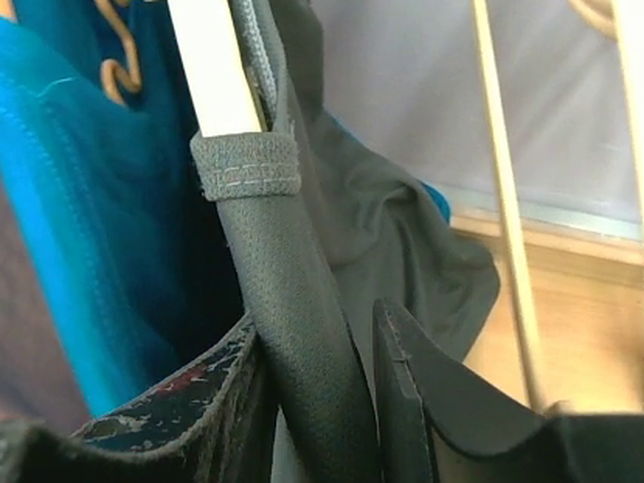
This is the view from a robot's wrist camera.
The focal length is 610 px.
Q: how much further is pixel (607,213) than pixel (266,331) from the cam
Give it in centimeters. No need to be exact.
A: 53
Q: am i right that pixel (623,373) is further from camera than pixel (30,146)
(yes/no)
A: Yes.
Q: Based on this photo, what's the distance between pixel (623,373) and pixel (607,213)? Give it in centimeters. No need to be exact.
A: 18
Q: Estimate how far from the lens pixel (278,479) is. Give it in centimeters. No need to be exact.
A: 12
Q: Pixel (315,359) is how far from the camera? Give it in centimeters. No need to be exact.
A: 12
Q: Where along the depth axis is pixel (384,440), counting from the camera? Give it in centimeters. No need to be exact.
A: 11
